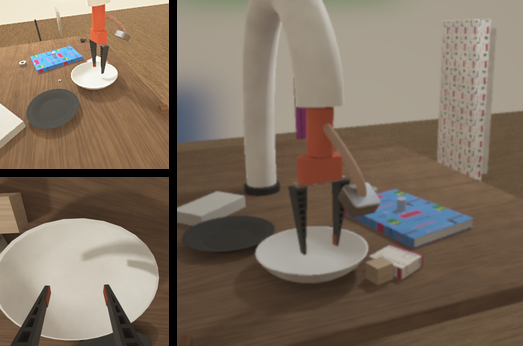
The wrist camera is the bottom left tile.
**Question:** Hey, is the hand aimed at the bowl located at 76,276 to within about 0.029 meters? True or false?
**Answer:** True.

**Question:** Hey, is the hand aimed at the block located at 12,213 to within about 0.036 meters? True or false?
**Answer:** False.

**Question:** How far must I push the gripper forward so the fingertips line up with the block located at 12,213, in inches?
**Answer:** About 0.5 inches.

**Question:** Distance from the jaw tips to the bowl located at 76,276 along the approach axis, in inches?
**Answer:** 1.6 inches more.

